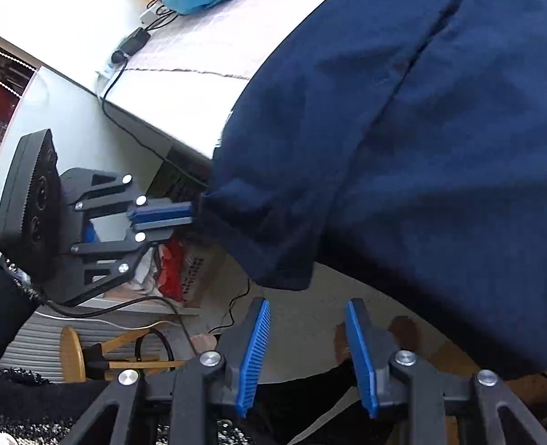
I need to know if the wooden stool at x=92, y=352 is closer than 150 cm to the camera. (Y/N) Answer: Y.
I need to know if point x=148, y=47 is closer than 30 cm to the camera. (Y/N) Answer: N.
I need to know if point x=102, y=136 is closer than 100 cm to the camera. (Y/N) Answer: Y.
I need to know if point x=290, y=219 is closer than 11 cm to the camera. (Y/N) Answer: N.
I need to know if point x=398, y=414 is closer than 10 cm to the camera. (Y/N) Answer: Y.
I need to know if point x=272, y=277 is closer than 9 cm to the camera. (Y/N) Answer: N.
